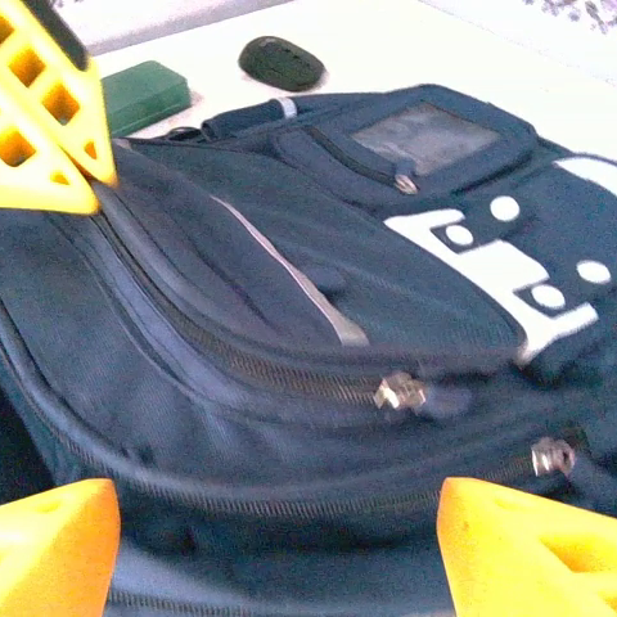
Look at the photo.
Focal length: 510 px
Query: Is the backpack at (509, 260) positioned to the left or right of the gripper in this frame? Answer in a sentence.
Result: To center on the backpack at (509, 260), the arm must translate right.
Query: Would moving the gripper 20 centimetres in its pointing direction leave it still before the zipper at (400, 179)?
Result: yes
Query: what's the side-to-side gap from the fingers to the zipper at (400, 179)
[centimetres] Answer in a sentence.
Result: The left/right displacement of the zipper at (400, 179) relative to the tool tip is 7.8 centimetres to the right.
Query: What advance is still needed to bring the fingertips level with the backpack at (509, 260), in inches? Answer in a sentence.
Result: To be level with the backpack at (509, 260), the gripper must still advance 7.1 inches.
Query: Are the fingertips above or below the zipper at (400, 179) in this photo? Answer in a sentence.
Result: In the photo, the fingertips are below the zipper at (400, 179).
